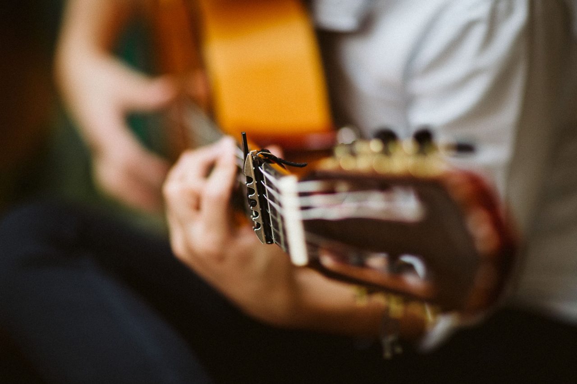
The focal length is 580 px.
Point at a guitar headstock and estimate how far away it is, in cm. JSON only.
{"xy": [407, 223], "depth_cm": 33.2}
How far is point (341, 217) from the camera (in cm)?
34.7
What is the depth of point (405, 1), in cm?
47.3
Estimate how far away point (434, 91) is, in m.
0.469
